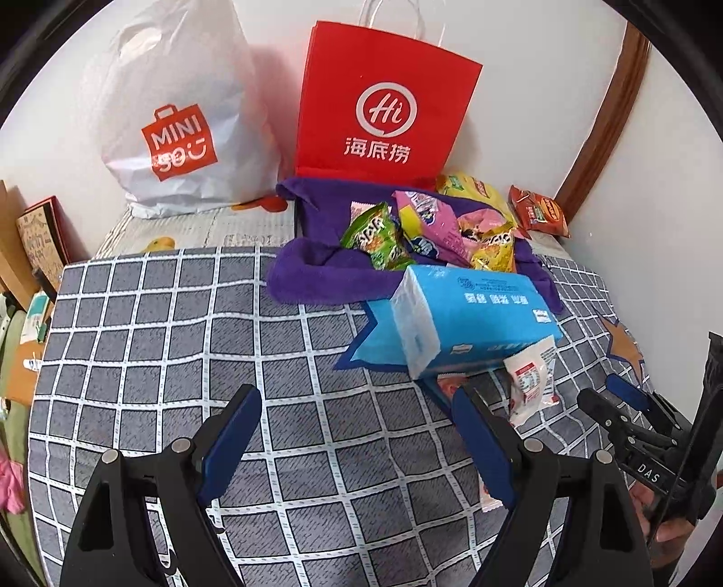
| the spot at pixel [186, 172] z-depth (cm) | 27.1 |
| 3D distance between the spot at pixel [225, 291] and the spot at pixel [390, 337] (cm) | 16.0 |
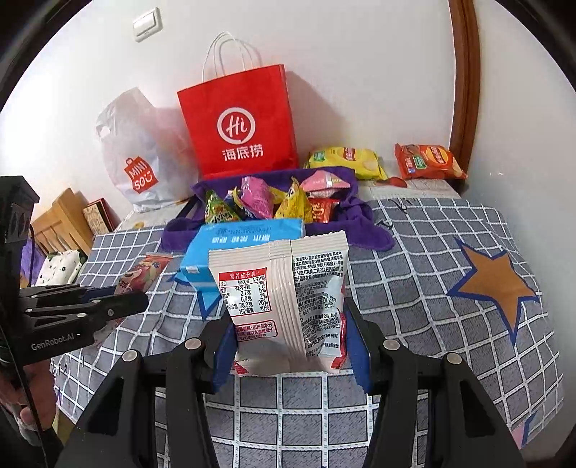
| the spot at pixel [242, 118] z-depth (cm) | 39.8 |
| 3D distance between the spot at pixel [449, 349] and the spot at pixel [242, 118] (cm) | 51.4 |
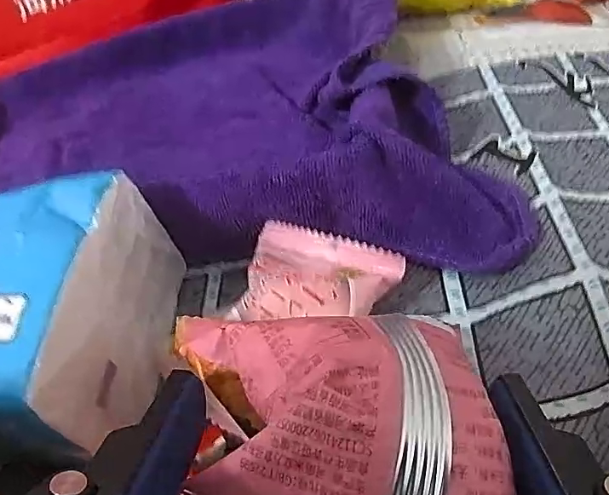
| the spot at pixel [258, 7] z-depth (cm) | 32.2 |
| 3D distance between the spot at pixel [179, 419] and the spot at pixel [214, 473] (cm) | 1.2 |
